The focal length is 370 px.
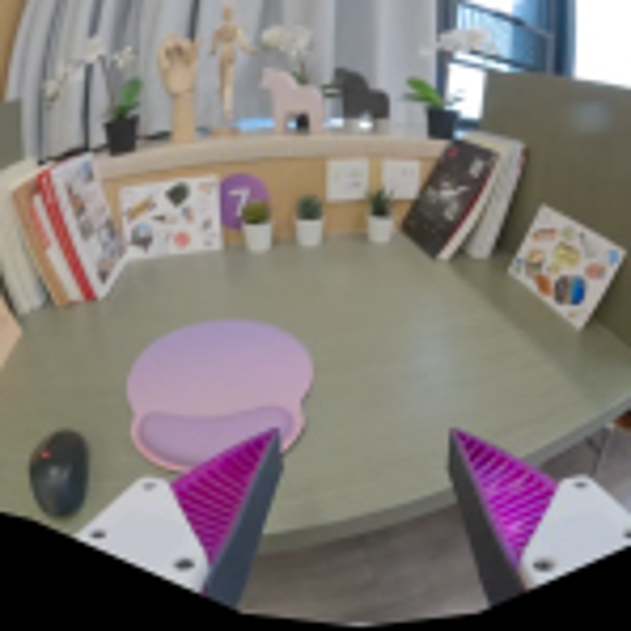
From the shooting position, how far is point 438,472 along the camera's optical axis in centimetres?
31.4

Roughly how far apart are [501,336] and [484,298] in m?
0.109

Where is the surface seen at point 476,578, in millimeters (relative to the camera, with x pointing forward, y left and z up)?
(767, -417, -757)

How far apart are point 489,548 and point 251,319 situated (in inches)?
18.78

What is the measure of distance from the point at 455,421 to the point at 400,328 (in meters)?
0.176

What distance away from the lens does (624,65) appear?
0.926 meters

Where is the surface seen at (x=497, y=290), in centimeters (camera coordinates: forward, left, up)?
(58.9, -31.5, 4.2)

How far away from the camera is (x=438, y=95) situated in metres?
0.704

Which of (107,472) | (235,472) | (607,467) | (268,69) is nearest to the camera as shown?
(235,472)

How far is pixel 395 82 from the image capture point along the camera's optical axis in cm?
97.6

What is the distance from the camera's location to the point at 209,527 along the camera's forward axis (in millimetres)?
89

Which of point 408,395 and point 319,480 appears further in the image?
point 408,395

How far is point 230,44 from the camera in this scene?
0.674 metres

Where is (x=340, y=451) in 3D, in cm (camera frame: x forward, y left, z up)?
(34.3, -2.2, -13.1)

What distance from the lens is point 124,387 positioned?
0.411m

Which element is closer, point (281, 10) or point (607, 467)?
point (281, 10)

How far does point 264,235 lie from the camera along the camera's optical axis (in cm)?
70.8

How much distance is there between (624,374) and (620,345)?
0.259 feet

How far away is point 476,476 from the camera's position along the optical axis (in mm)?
109

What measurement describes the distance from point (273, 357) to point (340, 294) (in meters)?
0.181

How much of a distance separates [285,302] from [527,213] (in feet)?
1.632

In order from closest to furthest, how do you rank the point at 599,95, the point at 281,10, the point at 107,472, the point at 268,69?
1. the point at 107,472
2. the point at 599,95
3. the point at 268,69
4. the point at 281,10

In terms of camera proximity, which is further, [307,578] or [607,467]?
[607,467]
